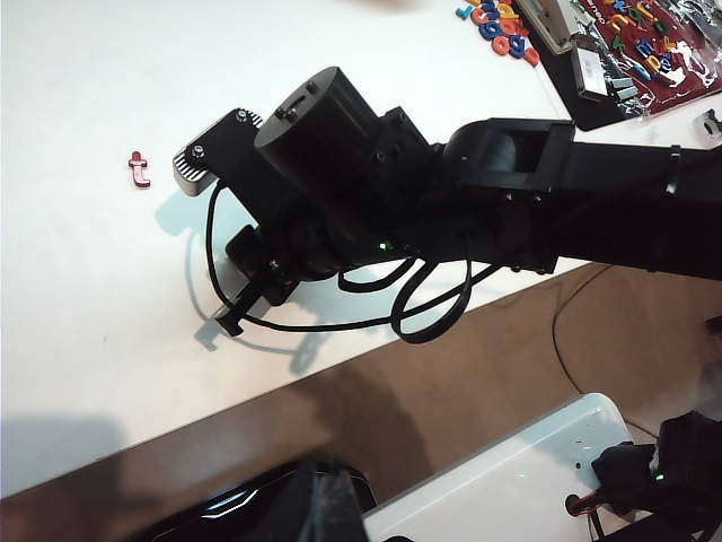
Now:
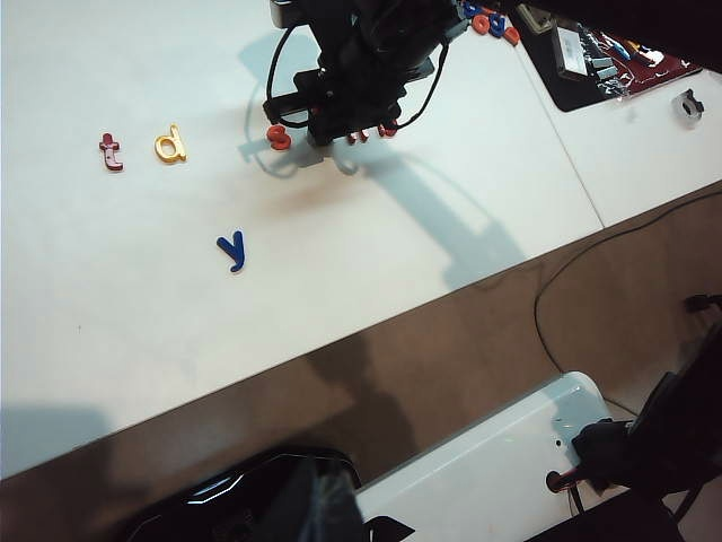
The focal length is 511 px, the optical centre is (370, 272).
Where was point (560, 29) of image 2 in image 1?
[580, 50]
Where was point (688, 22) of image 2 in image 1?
moved
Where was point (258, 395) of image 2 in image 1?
[274, 410]
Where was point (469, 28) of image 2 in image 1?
[488, 50]
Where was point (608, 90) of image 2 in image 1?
[628, 110]
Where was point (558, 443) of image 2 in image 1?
[578, 465]
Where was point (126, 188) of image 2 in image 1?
[153, 204]
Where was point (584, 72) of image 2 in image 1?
[604, 92]
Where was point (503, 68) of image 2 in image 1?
[522, 88]
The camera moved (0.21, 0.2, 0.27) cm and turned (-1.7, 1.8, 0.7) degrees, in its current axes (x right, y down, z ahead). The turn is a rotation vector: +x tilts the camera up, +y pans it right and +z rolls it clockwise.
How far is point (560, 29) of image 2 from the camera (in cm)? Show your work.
In image 1: (580, 50)
Lens distortion: small
With the camera's turn undone = (580, 50) rotated by (1.7, -1.8, -0.7) degrees = (561, 32)
Parallax in y = 32 - 29 = 3 px, too small to triangulate
Depth by eye ~ 68.6 cm
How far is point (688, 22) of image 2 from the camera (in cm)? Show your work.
In image 1: it moved, so can't triangulate
Depth by eye ~ 23.2 cm
